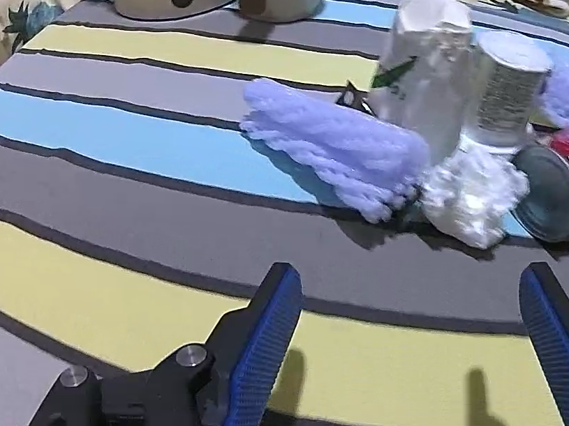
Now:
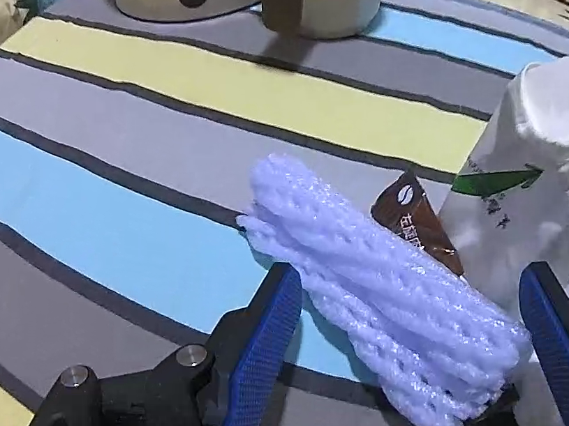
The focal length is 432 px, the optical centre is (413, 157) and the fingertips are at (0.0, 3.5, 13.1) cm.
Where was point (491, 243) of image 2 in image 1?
[397, 112]
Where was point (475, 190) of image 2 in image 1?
[384, 83]
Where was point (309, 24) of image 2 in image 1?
[271, 12]
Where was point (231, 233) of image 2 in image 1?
[234, 133]
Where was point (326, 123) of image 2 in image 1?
[290, 71]
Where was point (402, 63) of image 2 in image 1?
[339, 33]
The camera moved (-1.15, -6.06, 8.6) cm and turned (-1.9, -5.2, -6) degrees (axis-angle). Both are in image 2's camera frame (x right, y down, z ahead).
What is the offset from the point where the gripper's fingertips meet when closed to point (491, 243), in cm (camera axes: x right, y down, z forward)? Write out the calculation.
In image 1: (397, 112)
Lens distortion: small
Without the rotation = (397, 112) rotated by (1.9, 5.2, 6) degrees = (442, 98)
Parallax in y = 98 - 243 = -145 px
Pixels from centre = 98 - 157 = -59 px
Depth = (focal length * move down - pixels from centre * move ahead) / parallax = (432 * (-6.06) - (-59) * 8.6) / (-145) = (-2617.92 - (-507.4)) / (-145) = -2110.52 / (-145) = 14.6 cm
Right of the camera = (x - centre x) * depth / focal length = (491 - 413) * 14.6 / 432 = 2.6 cm
Down from the camera = (y - centre y) * depth / focal length = (243 - 157) * 14.6 / 432 = 2.9 cm
From the fingertips = (right, down, depth) - fingertips = (2.6, 2.9, 14.6) - (0.0, 3.5, 13.1) = (2.6, -0.6, 1.5) cm
If I closed now, would that point be between the fingertips? no
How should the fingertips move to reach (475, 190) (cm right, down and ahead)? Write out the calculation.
In image 1: (384, 83)
Lens distortion: small
Without the rotation = (384, 83) rotated by (1.9, 5.2, 6) degrees = (432, 68)
Parallax in y = 68 - 190 = -122 px
Pixels from centre = 68 - 157 = -89 px
Depth = (focal length * move down - pixels from centre * move ahead) / parallax = (432 * (-6.06) - (-89) * 8.6) / (-122) = (-2617.92 - (-765.4)) / (-122) = -1852.52 / (-122) = 15.2 cm
Right of the camera = (x - centre x) * depth / focal length = (475 - 413) * 15.2 / 432 = 2.2 cm
Down from the camera = (y - centre y) * depth / focal length = (190 - 157) * 15.2 / 432 = 1.2 cm
From the fingertips = (right, down, depth) - fingertips = (2.2, 1.2, 15.2) - (0.0, 3.5, 13.1) = (2.2, -2.3, 2.1) cm
If I closed now, would that point be between the fingertips? no
